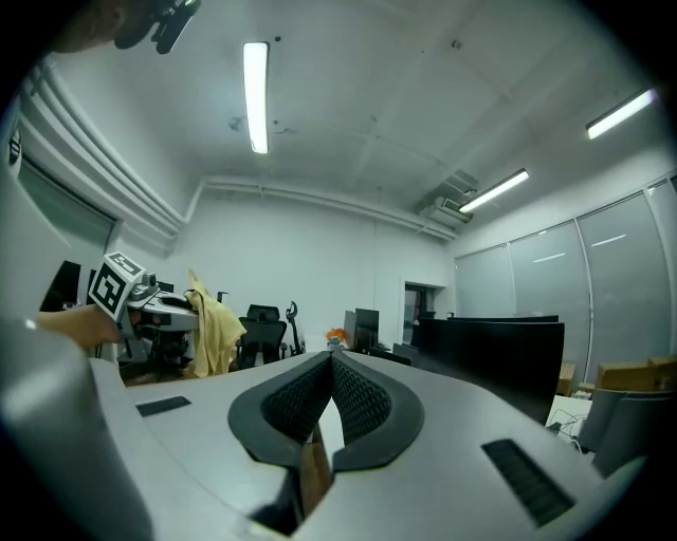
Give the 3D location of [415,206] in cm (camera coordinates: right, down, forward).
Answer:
(170.4, -140.9, 316.5)

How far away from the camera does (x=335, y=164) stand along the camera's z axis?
2.288 m

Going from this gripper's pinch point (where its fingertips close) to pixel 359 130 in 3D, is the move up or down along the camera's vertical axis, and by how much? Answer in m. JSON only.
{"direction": "up", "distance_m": 1.907}

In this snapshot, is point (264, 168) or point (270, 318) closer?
point (270, 318)

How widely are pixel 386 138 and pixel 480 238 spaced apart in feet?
7.908

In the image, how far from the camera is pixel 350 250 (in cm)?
268.0

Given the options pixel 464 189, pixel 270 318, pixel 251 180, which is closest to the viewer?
pixel 270 318

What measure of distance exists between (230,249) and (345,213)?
2.024m

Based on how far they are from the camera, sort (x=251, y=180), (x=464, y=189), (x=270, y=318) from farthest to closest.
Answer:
(x=464, y=189) → (x=251, y=180) → (x=270, y=318)

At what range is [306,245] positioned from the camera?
2.512 m

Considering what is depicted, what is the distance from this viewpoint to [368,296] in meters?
2.619

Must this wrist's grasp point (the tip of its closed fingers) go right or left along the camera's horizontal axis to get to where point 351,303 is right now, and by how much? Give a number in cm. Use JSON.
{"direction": "right", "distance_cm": 23.9}

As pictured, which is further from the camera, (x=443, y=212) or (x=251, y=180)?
(x=443, y=212)

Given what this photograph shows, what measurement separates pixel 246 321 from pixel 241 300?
0.909 m

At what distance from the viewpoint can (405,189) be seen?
2763 mm

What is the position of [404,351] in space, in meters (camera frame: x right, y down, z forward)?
(0.438, 0.526, 0.934)

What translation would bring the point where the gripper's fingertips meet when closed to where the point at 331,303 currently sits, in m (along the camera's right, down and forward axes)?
(-0.081, 0.461, 2.343)

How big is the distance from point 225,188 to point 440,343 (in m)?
3.054

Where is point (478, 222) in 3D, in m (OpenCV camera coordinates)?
(2.710, -0.930, 2.411)

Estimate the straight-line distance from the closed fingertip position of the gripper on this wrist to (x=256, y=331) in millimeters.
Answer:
1679

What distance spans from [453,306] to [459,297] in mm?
235

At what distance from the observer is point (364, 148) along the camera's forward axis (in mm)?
1900

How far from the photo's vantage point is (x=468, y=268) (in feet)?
8.563

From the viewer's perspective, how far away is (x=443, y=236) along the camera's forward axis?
9.515 feet

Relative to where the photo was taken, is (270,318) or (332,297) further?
(332,297)

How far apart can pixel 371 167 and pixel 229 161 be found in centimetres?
236.1

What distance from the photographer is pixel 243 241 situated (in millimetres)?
2284
